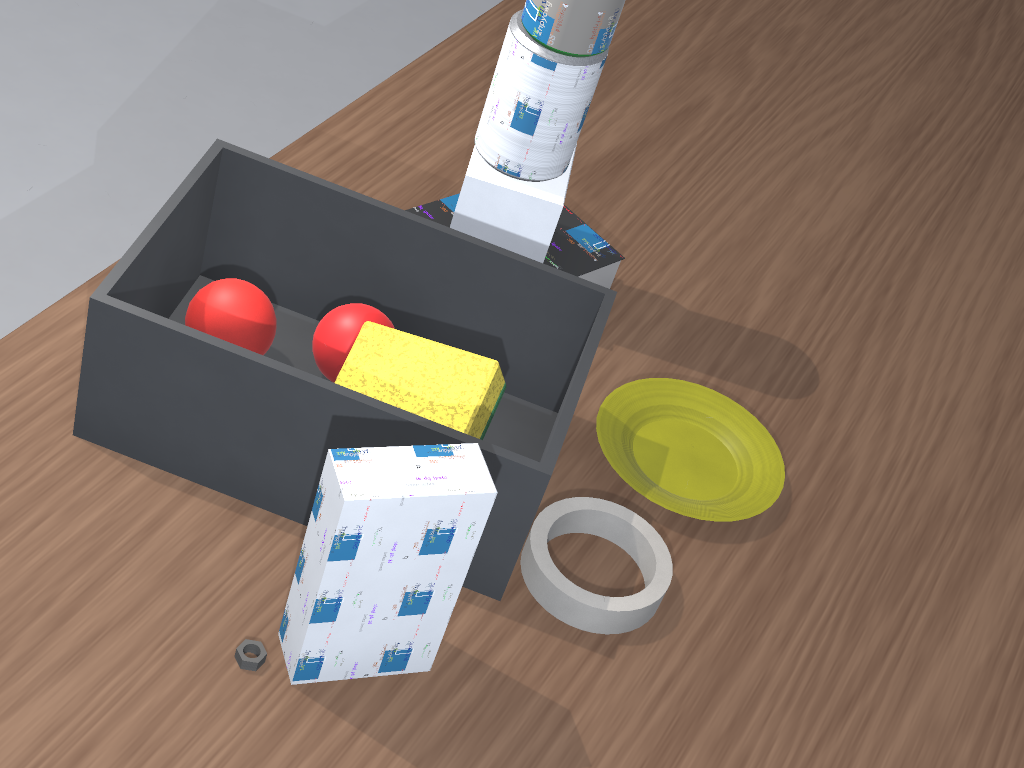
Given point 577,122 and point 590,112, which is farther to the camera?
point 590,112

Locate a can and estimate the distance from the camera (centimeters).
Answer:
[535,107], 115.9 centimeters

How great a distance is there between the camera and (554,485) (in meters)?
1.145

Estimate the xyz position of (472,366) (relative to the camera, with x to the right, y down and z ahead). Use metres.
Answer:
(-0.026, -0.011, 1.061)

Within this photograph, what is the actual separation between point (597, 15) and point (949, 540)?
0.470 meters

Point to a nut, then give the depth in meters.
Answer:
[253,649], 0.968 meters

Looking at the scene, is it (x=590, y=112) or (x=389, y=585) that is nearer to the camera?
(x=389, y=585)

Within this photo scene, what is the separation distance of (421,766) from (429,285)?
36.2cm

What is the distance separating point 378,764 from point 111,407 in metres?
0.289

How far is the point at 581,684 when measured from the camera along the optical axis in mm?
1020

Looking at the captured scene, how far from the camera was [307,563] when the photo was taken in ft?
3.028

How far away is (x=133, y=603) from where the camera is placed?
0.974 meters

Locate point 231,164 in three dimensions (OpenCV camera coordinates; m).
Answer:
(-0.197, -0.154, 1.136)

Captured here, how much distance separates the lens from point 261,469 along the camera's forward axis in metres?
1.035

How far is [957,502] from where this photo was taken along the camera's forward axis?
1250 mm

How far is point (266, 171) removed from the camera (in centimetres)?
113.2

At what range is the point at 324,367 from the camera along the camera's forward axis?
1.131 meters

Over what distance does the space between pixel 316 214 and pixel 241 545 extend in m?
0.252

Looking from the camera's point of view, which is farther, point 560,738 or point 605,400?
point 605,400
